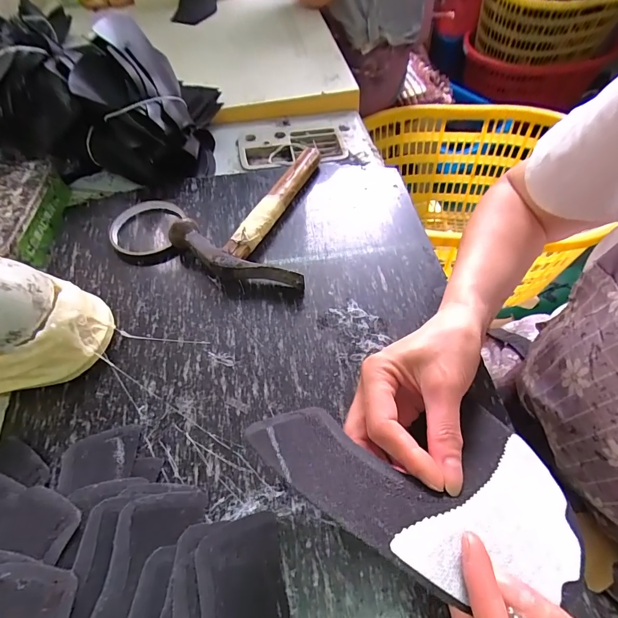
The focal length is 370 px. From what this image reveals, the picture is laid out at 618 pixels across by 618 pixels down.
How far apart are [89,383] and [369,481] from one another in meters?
0.253

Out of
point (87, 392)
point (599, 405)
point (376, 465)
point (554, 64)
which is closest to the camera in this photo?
point (376, 465)

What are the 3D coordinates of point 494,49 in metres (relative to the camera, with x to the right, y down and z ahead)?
(0.842, -1.174, 1.660)

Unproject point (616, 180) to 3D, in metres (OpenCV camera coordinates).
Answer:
(0.210, -0.087, 0.244)

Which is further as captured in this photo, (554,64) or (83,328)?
(554,64)

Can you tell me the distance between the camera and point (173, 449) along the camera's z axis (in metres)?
0.282

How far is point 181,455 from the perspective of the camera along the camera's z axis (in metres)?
0.279

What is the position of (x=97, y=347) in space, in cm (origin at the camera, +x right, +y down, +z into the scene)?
(-17.5, 3.2, 31.1)

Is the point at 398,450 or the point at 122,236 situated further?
the point at 122,236

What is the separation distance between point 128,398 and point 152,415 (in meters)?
0.027

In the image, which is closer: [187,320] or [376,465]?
[376,465]

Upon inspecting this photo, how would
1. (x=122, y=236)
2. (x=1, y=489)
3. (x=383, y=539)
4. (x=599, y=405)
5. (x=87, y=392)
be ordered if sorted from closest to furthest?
(x=383, y=539) < (x=599, y=405) < (x=1, y=489) < (x=87, y=392) < (x=122, y=236)

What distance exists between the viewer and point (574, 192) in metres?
0.270

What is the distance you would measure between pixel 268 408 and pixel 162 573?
12.4cm

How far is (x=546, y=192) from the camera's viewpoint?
285 mm

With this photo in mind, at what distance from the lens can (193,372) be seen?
0.318 m

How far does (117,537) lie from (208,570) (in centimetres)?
6.1

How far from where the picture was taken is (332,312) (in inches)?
13.65

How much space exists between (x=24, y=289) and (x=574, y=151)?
15.98 inches

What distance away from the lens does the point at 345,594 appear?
227 millimetres

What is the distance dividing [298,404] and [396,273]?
0.168 meters

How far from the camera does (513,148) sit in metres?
1.003

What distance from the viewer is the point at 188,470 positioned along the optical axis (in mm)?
273
